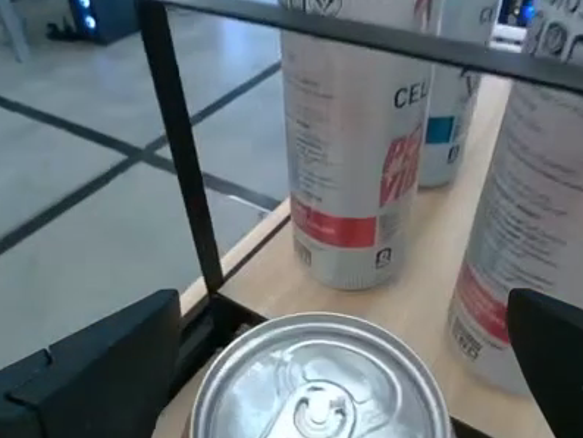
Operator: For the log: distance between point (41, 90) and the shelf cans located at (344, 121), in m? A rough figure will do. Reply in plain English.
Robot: Going straight from point (41, 90) to the shelf cans located at (344, 121) covers 2.9 metres.
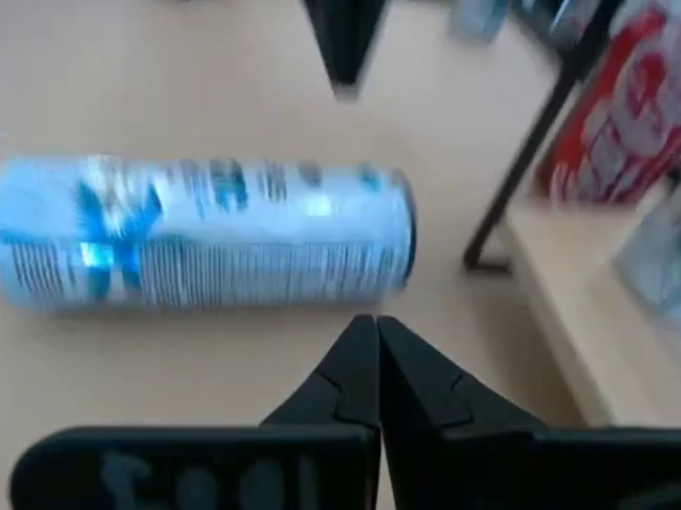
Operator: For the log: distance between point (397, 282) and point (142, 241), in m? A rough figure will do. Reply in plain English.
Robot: Going straight from point (397, 282) to point (142, 241) covers 0.1 metres.
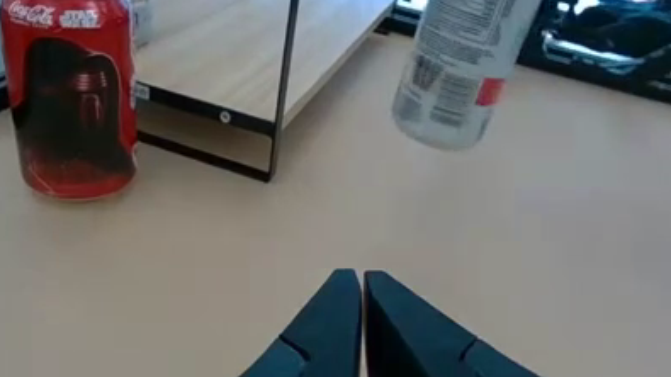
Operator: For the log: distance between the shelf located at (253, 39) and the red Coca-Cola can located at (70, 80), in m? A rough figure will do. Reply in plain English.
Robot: Going straight from the shelf located at (253, 39) to the red Coca-Cola can located at (70, 80) covers 0.2 metres.
